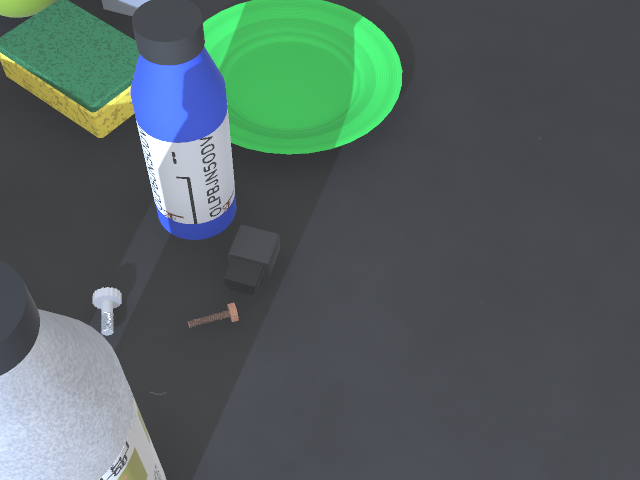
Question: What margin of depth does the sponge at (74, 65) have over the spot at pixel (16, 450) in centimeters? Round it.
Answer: It's 25 cm deeper.

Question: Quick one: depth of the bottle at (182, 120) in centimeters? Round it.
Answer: The camera is 35 cm from the bottle at (182, 120).

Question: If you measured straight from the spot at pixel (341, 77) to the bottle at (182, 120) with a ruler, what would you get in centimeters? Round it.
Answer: I get 18 cm.

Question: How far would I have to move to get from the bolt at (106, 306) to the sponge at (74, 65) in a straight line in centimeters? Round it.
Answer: It comes to 16 cm.

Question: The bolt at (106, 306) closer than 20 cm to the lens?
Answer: no

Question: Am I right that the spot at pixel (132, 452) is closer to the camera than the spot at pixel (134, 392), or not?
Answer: yes

